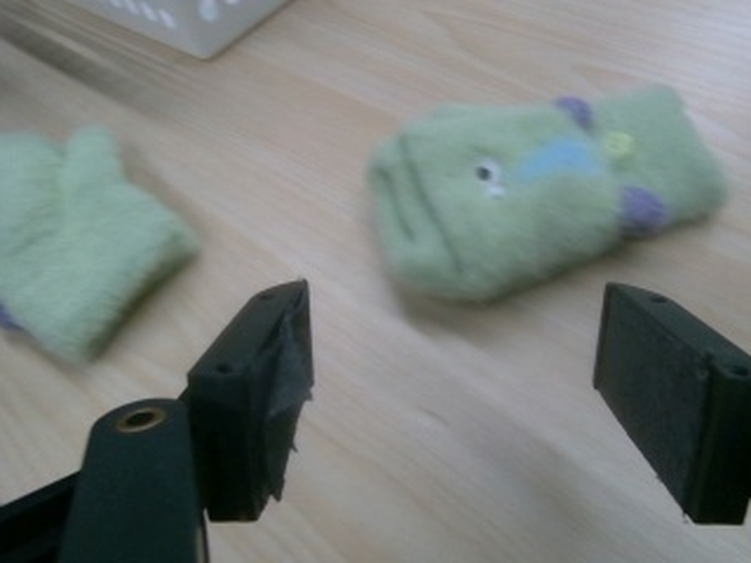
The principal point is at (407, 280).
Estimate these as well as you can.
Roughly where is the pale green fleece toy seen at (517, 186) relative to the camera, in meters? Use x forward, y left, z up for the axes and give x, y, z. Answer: [0.157, -0.034, 0.029]
